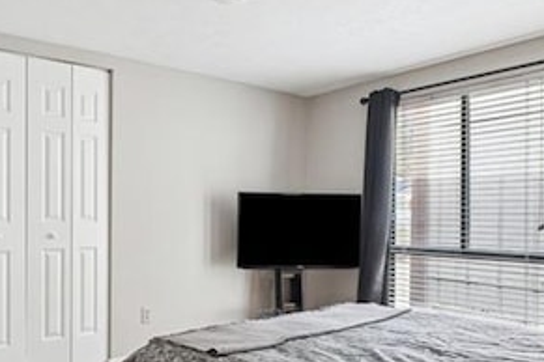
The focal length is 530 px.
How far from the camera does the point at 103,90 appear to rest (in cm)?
384

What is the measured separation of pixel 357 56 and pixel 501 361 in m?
2.59

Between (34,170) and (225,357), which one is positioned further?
(34,170)

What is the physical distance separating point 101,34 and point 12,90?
2.30 feet

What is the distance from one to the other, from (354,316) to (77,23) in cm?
236

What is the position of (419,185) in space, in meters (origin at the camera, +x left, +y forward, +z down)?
(-1.10, 4.44, 0.06)

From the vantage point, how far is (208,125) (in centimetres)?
450

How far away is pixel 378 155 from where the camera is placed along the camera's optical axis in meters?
4.45

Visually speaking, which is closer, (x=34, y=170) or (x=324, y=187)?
(x=34, y=170)

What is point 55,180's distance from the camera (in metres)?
3.51

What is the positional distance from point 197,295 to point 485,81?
2627 millimetres

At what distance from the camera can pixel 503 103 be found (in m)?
4.06

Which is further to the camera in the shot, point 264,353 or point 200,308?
point 200,308

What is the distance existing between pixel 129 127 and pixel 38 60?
81cm

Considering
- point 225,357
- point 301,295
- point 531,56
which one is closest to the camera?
point 225,357

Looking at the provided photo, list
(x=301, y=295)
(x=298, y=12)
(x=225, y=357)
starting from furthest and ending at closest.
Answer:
1. (x=301, y=295)
2. (x=298, y=12)
3. (x=225, y=357)

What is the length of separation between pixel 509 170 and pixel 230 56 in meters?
2.07

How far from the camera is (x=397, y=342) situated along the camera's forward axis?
2.30 metres

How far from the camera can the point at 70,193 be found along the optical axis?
3.57m

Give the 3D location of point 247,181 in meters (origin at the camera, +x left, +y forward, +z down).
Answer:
(0.25, 4.78, 0.02)

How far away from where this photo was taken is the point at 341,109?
5004mm

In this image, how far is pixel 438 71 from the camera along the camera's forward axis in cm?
437

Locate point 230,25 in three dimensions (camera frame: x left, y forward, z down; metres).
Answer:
(0.28, 3.41, -0.95)
